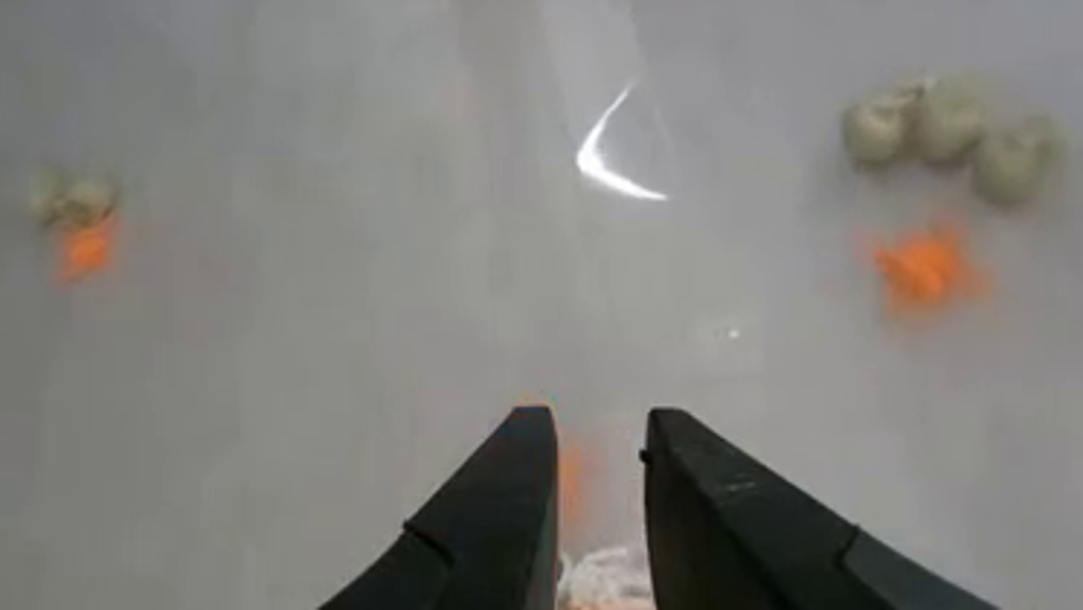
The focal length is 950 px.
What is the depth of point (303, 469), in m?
0.28
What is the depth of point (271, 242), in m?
0.32
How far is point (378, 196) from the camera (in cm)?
31.1
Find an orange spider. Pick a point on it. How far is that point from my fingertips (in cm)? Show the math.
Where the fingertips would meet: pixel (621, 463), depth ≈ 10.9 cm
Orange spider: pixel (930, 277), depth ≈ 22.9 cm
Forward = object depth - fingertip depth = 22.9 - 10.9 = 12.0 cm
Right of the fingertips ≈ 8.7 cm
Down from the fingertips ≈ -2.4 cm
Straight-line distance = sqrt(forward^2 + right^2 + down^2) = sqrt(12.0^2 + 8.7^2 + (-2.4)^2) = 15.0 cm
